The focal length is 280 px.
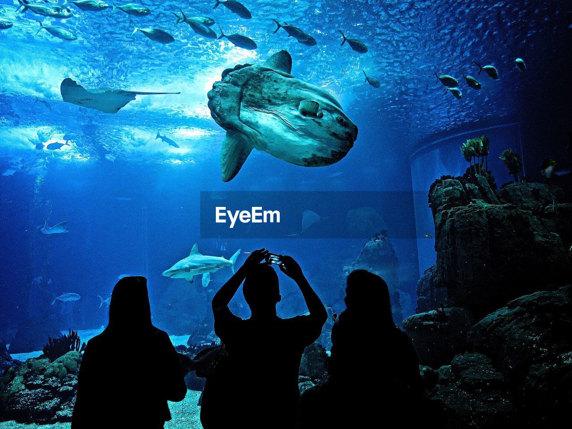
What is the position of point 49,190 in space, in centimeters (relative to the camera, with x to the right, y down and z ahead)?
(-2821, -290, 3359)

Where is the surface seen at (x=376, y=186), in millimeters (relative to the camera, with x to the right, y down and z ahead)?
(7729, -2436, 24188)

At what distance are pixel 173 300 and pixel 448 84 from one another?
24464 mm

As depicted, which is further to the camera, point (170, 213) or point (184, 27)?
point (170, 213)

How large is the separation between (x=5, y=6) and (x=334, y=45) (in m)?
12.4

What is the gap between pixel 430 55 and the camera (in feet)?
39.7

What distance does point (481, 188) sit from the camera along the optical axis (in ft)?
27.1

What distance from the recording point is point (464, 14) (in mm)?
9875

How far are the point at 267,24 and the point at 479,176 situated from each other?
9304mm

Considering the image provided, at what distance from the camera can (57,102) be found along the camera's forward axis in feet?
53.9

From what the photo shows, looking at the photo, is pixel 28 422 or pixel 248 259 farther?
pixel 28 422

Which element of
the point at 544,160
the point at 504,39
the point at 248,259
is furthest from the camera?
the point at 504,39

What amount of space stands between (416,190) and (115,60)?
20.7 m

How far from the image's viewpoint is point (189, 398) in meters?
7.26

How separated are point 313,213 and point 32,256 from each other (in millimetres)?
23899

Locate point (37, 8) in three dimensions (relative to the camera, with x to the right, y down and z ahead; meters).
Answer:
(-7.32, -6.06, 8.30)

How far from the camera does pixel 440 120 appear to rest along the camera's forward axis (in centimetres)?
1742

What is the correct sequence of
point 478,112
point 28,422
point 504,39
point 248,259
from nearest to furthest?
1. point 248,259
2. point 28,422
3. point 504,39
4. point 478,112

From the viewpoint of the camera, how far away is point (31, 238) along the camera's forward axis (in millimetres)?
24375

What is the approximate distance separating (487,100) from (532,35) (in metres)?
4.45

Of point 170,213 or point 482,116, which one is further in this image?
point 170,213

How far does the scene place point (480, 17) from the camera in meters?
10.0

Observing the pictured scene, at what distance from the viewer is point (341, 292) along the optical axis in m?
18.5
